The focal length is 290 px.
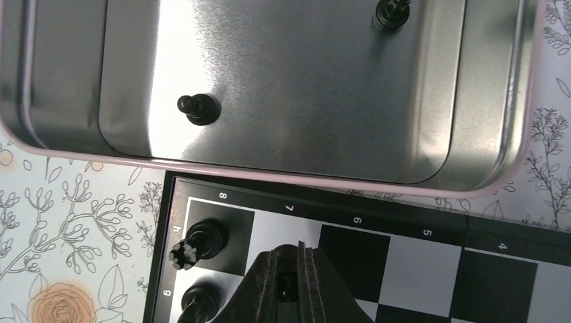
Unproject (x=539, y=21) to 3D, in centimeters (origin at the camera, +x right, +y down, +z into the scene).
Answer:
(8.1, -4.6, 9.2)

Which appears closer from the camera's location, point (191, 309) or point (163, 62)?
point (191, 309)

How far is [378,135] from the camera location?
144mm

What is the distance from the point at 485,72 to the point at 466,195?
59mm

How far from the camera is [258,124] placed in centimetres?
14.8

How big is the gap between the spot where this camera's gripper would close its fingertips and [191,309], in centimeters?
5.0

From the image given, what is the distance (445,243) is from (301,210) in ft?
0.218

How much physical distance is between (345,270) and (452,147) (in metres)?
0.078

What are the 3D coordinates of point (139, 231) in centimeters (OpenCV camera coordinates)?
(-8.1, 3.7, 15.8)

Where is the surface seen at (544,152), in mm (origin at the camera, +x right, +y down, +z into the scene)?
(127, -6, 141)

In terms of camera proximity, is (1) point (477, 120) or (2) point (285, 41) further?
(2) point (285, 41)

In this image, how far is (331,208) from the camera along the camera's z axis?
0.133 m

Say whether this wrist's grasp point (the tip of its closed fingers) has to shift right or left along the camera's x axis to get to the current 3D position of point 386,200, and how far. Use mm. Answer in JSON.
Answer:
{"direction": "right", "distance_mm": 45}

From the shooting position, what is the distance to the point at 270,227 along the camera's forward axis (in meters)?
0.135

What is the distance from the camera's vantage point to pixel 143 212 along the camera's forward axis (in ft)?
0.517

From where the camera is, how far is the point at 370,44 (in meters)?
0.143

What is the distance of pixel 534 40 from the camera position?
0.093 m

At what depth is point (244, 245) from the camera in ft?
0.448

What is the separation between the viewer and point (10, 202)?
0.163 meters

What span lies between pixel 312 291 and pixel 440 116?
0.114 m

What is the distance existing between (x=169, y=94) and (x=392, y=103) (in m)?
0.114

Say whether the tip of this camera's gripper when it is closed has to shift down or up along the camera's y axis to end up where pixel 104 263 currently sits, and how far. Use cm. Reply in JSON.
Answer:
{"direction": "down", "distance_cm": 2.2}

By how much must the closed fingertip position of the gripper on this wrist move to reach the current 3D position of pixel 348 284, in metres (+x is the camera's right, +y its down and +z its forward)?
(0.027, 0.022, 0.038)
